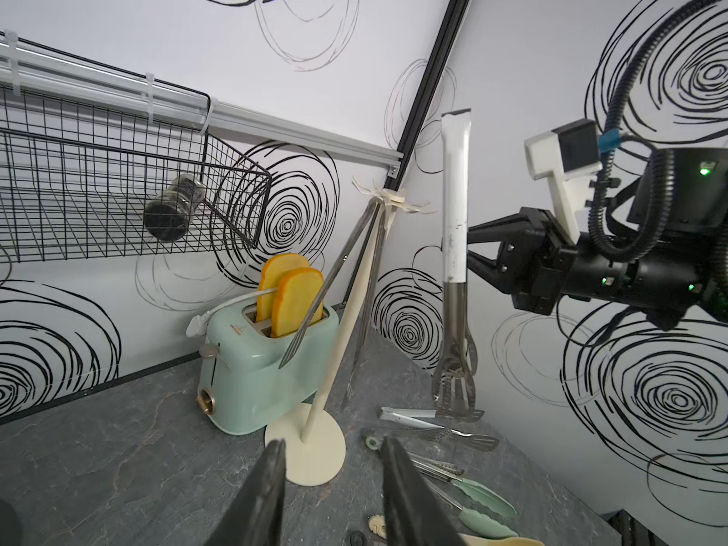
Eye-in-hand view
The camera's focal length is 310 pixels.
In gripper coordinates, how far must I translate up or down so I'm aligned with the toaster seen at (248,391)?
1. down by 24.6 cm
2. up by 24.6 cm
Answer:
1. down by 24.6 cm
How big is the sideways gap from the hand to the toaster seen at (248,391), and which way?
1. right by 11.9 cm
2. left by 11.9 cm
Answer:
2. left by 11.9 cm
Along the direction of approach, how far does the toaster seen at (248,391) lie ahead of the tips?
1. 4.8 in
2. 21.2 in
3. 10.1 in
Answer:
3. 10.1 in
